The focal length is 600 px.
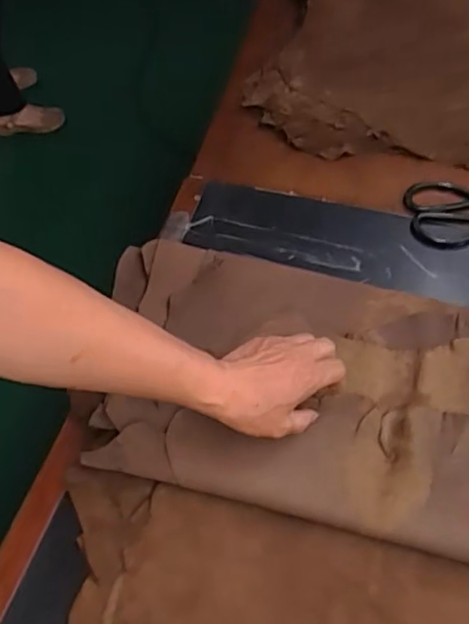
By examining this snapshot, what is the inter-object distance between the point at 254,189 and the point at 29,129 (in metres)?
1.789

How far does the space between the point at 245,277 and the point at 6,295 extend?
1.171ft

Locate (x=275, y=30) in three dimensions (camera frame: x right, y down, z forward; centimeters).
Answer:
(8.3, -55.6, 118.8)

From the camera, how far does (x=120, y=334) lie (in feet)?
1.405

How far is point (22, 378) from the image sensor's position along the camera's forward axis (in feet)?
1.368

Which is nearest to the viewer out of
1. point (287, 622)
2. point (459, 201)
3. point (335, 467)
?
point (287, 622)

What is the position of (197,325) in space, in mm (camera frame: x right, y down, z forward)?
(-40, 15, 686)

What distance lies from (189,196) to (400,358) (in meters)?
0.399

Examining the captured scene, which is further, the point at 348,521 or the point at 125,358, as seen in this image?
the point at 348,521

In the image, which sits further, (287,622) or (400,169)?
(400,169)

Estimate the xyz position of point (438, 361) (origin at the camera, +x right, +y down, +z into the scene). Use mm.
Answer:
(216, 52, 620)

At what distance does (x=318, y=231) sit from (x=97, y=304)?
17.69 inches

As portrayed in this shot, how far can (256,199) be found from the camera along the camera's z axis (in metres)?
0.848

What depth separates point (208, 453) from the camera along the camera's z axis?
0.564 metres

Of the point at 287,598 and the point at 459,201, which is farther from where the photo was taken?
the point at 459,201

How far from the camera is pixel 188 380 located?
466 mm

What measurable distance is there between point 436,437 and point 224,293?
0.913 ft

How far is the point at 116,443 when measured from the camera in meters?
0.571

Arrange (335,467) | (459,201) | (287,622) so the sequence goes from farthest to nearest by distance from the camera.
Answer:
1. (459,201)
2. (335,467)
3. (287,622)

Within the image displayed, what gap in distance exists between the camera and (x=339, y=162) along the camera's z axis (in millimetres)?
906

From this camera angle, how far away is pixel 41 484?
598 mm

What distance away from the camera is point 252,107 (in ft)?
3.204

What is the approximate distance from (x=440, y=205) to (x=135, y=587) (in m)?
0.622
